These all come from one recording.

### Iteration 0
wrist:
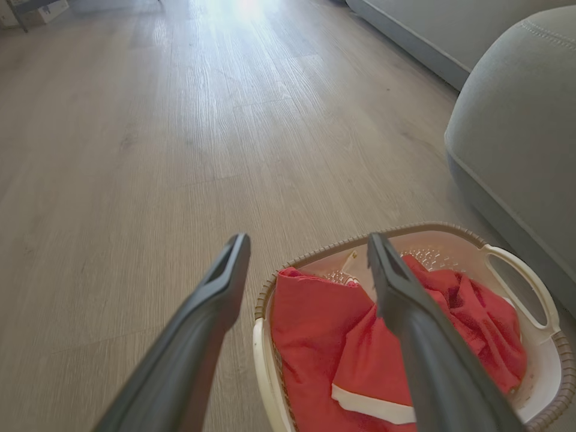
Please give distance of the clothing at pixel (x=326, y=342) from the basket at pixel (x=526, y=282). 23.7 cm
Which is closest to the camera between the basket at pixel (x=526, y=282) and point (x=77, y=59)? the basket at pixel (x=526, y=282)
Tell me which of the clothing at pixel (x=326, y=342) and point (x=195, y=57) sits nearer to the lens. the clothing at pixel (x=326, y=342)
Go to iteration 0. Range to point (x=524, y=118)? 36.7 cm

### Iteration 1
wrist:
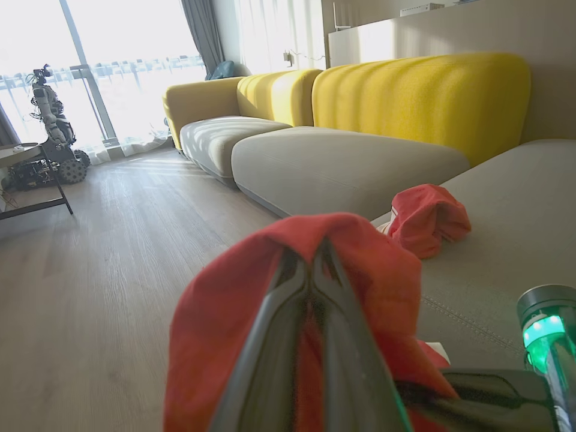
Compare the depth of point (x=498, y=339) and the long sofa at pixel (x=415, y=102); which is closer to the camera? point (x=498, y=339)

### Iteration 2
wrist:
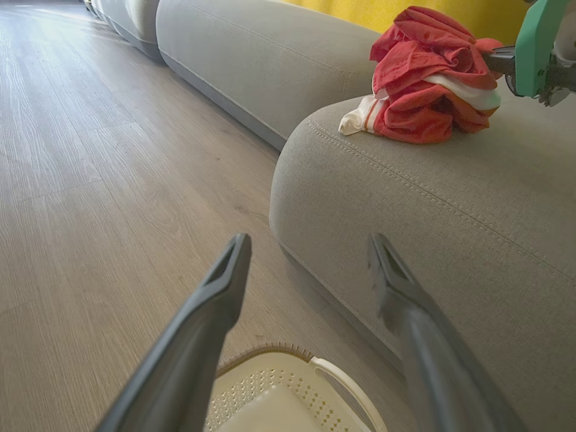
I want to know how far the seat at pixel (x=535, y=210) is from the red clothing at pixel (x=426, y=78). 19.3 cm
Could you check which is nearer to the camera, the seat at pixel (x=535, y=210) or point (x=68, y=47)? the seat at pixel (x=535, y=210)
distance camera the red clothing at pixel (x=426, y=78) 32.6 cm
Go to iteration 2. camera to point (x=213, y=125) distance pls 111.6 cm
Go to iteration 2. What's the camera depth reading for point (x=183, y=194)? 80.3 cm
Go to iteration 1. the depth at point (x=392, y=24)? 156.3 cm
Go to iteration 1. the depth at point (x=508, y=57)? 101.6 cm
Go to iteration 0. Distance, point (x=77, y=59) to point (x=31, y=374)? 128.6 cm
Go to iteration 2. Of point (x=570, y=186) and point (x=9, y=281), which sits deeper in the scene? point (x=9, y=281)
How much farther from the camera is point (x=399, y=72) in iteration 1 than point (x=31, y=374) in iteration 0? 83.6 cm
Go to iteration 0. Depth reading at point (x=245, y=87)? 99.0 cm
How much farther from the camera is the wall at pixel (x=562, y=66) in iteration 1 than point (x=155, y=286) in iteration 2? 39.4 cm
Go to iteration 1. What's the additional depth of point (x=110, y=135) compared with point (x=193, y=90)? 70.3 cm
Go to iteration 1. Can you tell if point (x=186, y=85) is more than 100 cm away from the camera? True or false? true
